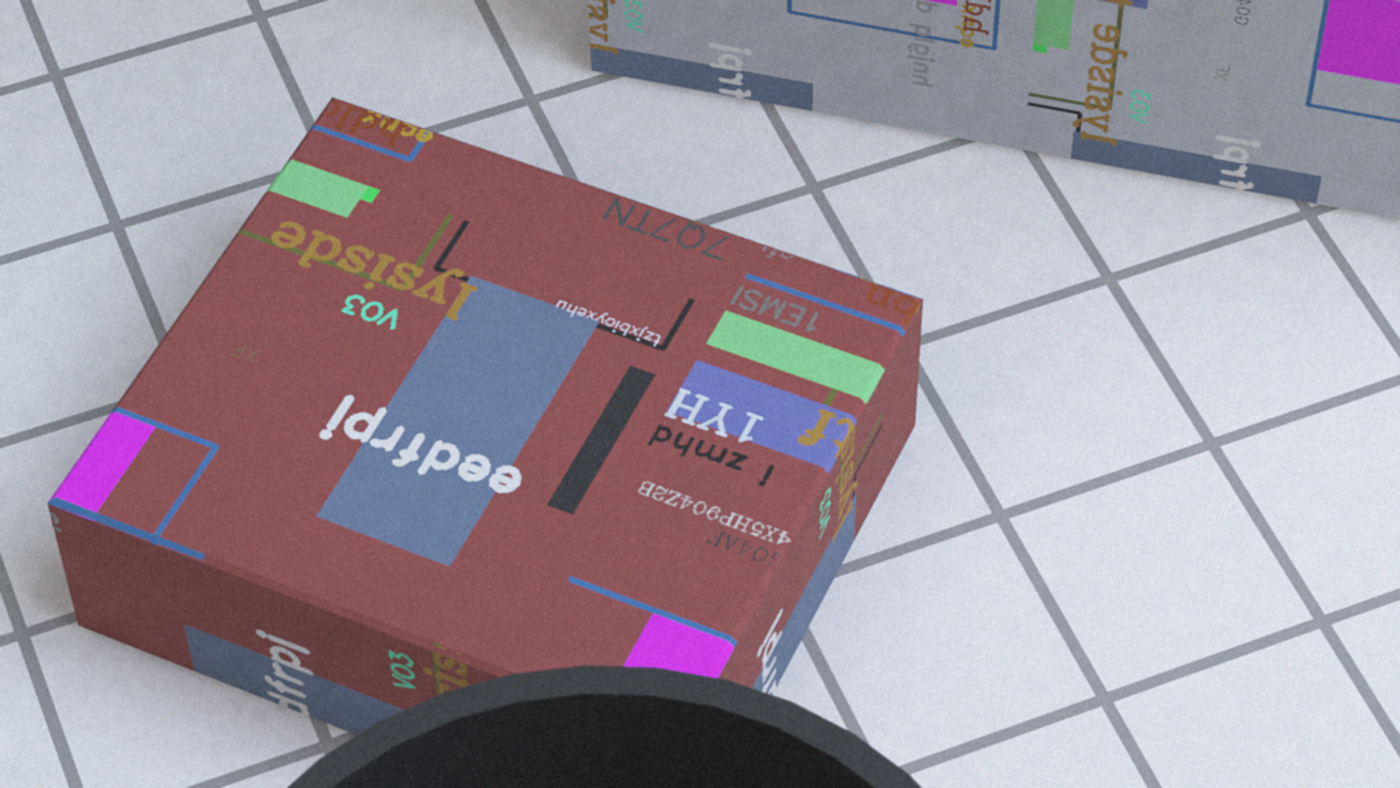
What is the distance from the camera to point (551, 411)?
444 millimetres

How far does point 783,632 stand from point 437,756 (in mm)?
127

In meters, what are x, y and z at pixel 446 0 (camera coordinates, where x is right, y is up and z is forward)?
(-0.037, 0.057, 0.526)

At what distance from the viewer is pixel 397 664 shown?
0.430m

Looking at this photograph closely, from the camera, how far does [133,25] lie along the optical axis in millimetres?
523

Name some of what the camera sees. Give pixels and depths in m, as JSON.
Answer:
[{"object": "box", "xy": [483, 437], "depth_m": 0.442}]

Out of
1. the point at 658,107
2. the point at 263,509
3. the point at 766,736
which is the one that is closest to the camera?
the point at 766,736

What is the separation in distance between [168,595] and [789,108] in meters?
0.123

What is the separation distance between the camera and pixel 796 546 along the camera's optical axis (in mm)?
436

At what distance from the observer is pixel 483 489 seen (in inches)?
17.21

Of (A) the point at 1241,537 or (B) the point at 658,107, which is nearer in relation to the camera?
(A) the point at 1241,537

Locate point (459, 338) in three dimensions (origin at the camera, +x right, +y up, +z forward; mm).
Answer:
(-30, 7, 451)

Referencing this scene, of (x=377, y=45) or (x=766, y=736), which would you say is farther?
(x=377, y=45)

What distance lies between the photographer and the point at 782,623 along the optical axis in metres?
0.443

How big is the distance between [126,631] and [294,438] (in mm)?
35

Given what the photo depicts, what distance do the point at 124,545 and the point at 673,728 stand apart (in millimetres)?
132

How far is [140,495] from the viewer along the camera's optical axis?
0.437 meters

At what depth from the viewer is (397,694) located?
43.5cm
